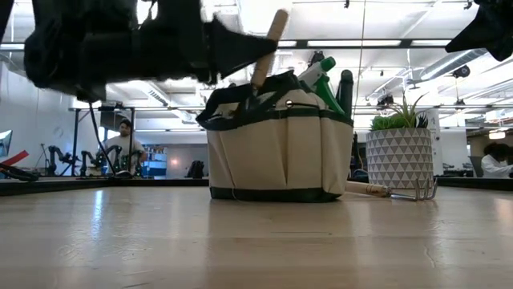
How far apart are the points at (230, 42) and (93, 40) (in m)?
0.140
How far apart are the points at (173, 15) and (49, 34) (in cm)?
16.2
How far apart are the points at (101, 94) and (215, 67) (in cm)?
13.3
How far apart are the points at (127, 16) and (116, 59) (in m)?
0.066
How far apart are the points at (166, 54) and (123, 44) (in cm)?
4.4
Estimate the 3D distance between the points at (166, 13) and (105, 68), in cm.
8.7
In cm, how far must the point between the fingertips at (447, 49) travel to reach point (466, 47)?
2.7
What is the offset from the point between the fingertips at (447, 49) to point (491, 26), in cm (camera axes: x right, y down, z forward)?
3.5, -1.8, -5.2
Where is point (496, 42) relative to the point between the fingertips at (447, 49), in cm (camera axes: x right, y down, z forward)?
6.1, -0.1, -3.2
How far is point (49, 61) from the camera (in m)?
0.277
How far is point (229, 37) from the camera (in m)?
0.284
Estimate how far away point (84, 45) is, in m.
0.266
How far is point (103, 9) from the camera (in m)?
0.279
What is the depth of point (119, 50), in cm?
27.0
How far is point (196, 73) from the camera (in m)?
0.310
